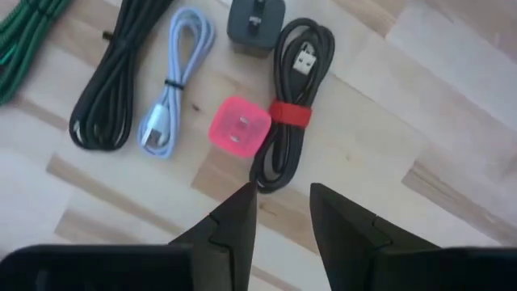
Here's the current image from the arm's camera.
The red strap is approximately 1.4cm in width.
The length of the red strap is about 2.9cm.
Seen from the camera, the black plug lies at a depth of 15.5cm.
